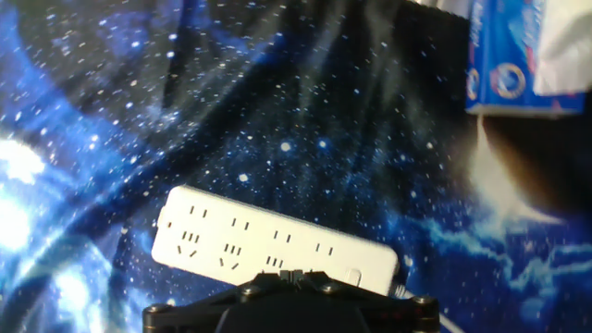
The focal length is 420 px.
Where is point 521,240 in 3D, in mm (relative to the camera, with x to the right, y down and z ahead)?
(216, 75, 407)

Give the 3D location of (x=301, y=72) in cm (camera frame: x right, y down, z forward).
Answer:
(0.2, -8.9, 41.2)

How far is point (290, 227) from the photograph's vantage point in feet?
1.266

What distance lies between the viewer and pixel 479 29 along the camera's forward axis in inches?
15.12

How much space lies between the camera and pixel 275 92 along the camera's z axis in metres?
0.413

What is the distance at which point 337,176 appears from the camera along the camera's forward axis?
412 mm

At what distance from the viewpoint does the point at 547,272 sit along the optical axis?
0.407 metres

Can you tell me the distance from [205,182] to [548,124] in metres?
0.338

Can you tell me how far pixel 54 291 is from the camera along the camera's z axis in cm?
41.5

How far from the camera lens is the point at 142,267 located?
0.415m

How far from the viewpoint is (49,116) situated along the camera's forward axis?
0.417m

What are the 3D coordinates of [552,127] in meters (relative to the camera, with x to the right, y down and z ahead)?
(0.246, -0.034, 0.406)

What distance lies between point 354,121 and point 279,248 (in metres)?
0.142

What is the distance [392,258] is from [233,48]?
9.95 inches

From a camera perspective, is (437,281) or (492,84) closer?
(492,84)

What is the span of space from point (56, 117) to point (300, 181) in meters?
0.250

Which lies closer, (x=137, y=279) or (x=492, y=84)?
(x=492, y=84)

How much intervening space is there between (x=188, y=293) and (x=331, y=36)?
0.290 metres

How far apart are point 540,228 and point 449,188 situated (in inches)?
3.78

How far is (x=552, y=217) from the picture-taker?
15.98 inches

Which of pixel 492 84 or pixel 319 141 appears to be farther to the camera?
pixel 319 141
